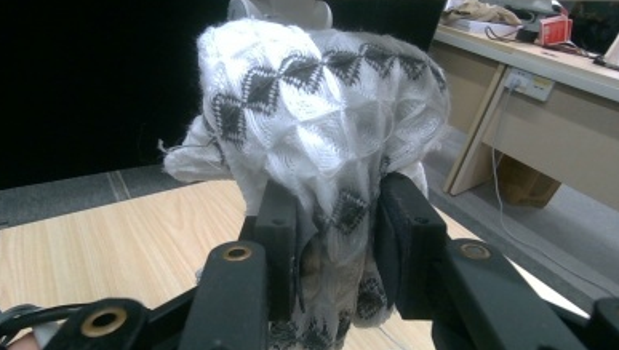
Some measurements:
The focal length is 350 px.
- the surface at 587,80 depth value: 125 cm
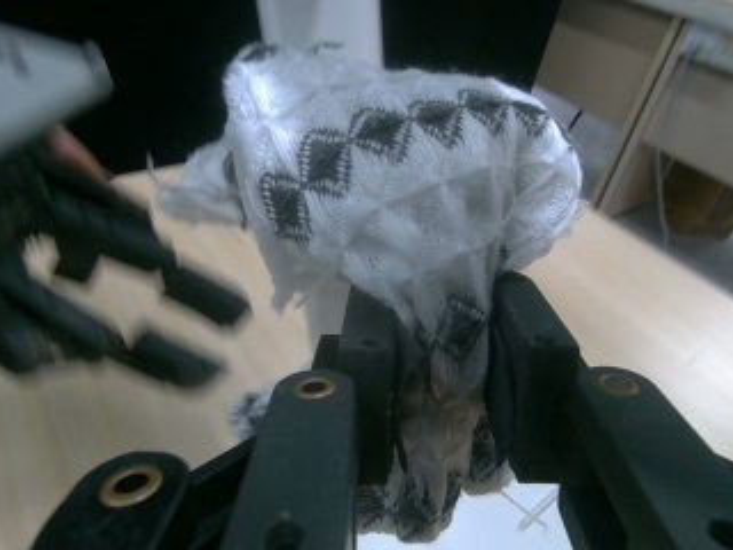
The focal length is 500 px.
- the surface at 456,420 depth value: 10 cm
